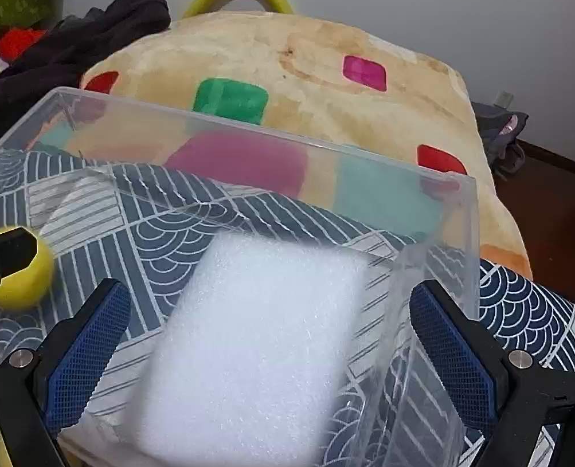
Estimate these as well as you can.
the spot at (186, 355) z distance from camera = 0.142m.
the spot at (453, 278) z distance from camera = 0.136m.
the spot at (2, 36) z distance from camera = 0.711m.
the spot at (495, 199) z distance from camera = 0.485m.
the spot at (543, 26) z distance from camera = 1.056m.
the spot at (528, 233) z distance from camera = 1.286m.
